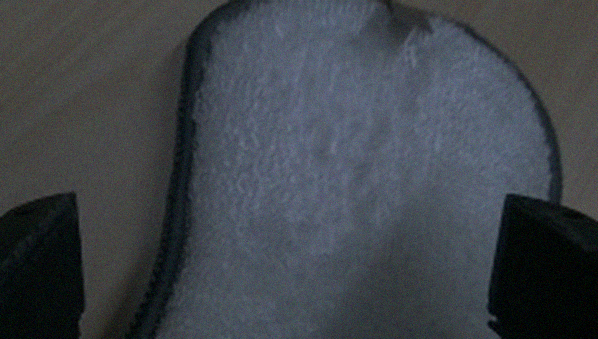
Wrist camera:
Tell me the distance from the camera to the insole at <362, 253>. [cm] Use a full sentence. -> The image puts the insole at <362, 253> at a depth of 13.4 centimetres.
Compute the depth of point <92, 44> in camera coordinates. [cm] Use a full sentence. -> Seen from the camera, point <92, 44> lies at a depth of 14.1 centimetres.
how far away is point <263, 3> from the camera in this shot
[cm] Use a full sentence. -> Seen from the camera, point <263, 3> lies at a depth of 15.3 centimetres.
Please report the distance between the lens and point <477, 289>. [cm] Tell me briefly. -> Measured from the camera, point <477, 289> is 13.9 centimetres away.
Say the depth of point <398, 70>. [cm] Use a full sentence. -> The estimated depth of point <398, 70> from the camera is 15.0 centimetres.
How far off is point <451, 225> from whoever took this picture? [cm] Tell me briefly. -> Point <451, 225> has a depth from the camera of 14.1 centimetres.
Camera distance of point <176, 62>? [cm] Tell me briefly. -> The distance between the lens and point <176, 62> is 14.5 centimetres.
